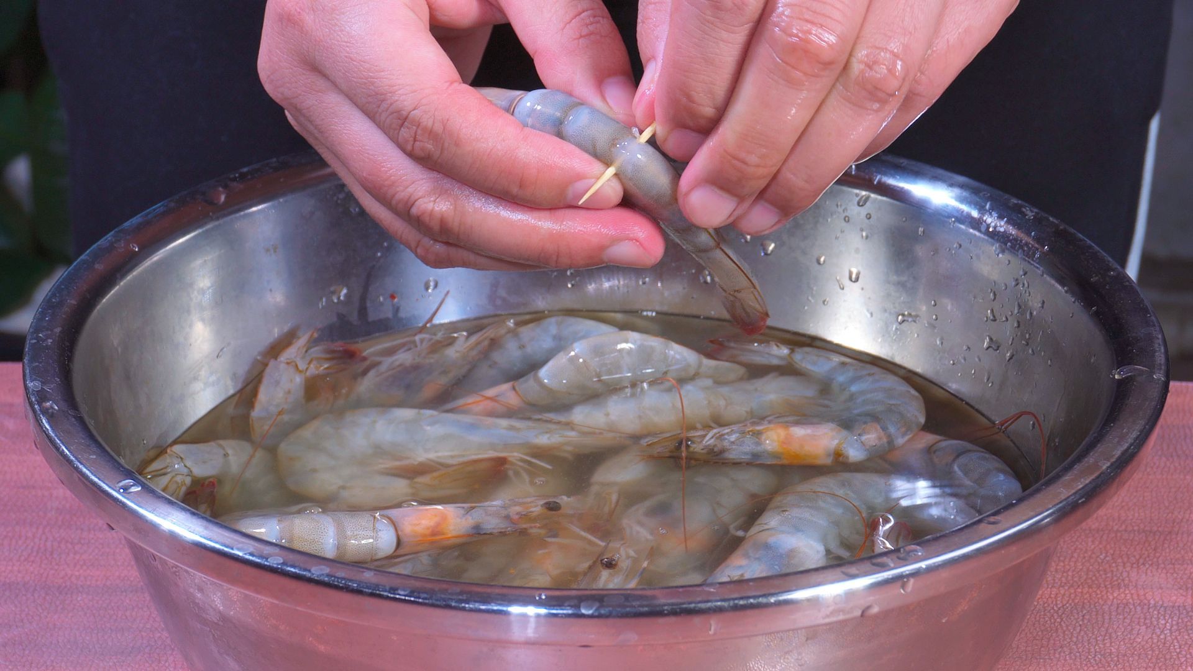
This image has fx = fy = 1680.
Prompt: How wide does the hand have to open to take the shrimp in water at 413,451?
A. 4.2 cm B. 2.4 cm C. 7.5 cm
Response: B. 2.4 cm

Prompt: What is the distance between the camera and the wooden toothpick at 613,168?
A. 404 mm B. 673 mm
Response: A. 404 mm

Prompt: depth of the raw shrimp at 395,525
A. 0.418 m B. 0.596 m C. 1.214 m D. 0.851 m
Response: A. 0.418 m

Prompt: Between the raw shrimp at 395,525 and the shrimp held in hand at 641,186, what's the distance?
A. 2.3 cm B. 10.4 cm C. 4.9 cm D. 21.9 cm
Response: B. 10.4 cm

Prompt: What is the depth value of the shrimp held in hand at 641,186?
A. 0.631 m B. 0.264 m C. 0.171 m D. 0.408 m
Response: D. 0.408 m

